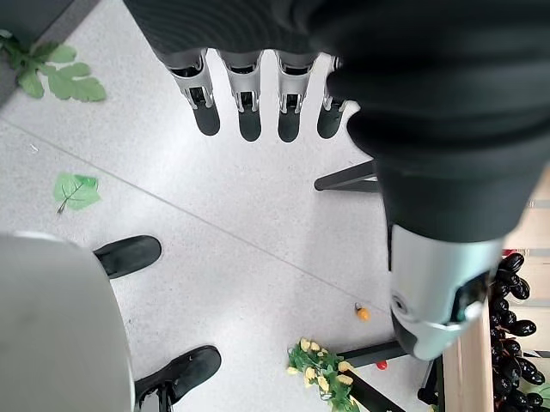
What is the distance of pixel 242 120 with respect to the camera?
0.172m

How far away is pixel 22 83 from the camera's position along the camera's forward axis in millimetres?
554

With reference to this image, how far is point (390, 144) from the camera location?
0.061 metres

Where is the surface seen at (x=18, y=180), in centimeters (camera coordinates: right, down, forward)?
(-51.4, -8.1, 52.7)

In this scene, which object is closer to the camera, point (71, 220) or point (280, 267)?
point (71, 220)

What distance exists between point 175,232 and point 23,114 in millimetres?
379

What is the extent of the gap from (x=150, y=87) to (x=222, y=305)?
54.4 centimetres

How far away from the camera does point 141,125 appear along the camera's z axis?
62.2 centimetres

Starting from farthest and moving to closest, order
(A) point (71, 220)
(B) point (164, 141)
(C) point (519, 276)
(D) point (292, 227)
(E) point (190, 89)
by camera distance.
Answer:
(D) point (292, 227)
(B) point (164, 141)
(A) point (71, 220)
(C) point (519, 276)
(E) point (190, 89)

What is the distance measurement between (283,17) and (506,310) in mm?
469

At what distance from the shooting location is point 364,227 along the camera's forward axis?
0.808m

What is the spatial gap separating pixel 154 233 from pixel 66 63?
0.423 m

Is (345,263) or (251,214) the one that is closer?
(251,214)

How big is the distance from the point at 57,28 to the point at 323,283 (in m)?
0.873

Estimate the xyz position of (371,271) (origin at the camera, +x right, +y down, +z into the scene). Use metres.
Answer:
(0.266, 0.147, 0.795)

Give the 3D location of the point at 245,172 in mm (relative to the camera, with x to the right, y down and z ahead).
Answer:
(-93, -127, 698)

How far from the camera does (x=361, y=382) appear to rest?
59.3cm

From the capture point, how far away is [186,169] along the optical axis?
2.117ft

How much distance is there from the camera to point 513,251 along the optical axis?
401 mm

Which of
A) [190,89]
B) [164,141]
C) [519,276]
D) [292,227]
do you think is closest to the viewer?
[190,89]

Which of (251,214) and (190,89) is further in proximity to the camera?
(251,214)

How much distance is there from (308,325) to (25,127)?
765 millimetres

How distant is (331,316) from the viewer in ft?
2.395
